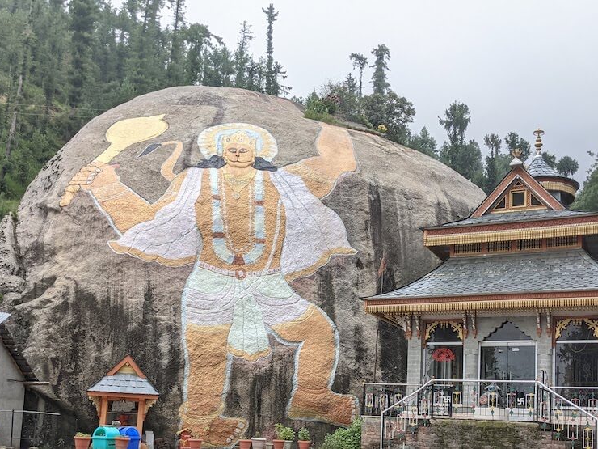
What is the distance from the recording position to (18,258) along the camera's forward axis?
3054 cm

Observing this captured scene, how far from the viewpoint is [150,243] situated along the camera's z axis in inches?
1178

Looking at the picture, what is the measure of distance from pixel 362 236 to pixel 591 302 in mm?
11626

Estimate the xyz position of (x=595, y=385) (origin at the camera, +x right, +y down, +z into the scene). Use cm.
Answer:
(802, 435, 2170)

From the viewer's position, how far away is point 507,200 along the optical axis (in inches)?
1028

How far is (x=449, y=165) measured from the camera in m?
60.5

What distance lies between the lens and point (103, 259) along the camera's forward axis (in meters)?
29.4

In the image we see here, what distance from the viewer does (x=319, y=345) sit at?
28819 mm

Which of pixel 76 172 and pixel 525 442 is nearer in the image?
pixel 525 442

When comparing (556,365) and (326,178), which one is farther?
(326,178)

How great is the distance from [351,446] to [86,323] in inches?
417

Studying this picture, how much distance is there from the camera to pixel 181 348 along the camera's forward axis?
28222 millimetres

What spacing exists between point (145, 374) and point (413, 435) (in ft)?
37.3

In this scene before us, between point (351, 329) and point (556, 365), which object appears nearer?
point (556, 365)

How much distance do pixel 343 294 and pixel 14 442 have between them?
39.9ft

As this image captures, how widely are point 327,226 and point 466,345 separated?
922 cm

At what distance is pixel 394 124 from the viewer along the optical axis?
4642 centimetres

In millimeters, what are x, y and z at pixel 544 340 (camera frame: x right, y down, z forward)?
(6881, 3265, 22526)

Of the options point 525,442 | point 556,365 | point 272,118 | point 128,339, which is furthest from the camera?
point 272,118

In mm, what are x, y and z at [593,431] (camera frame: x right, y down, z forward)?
(6903, 4849, 18790)

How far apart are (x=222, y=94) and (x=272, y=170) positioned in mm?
6510

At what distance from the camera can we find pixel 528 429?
1875 cm

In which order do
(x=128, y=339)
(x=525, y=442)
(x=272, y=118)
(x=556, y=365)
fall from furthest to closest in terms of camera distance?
(x=272, y=118), (x=128, y=339), (x=556, y=365), (x=525, y=442)
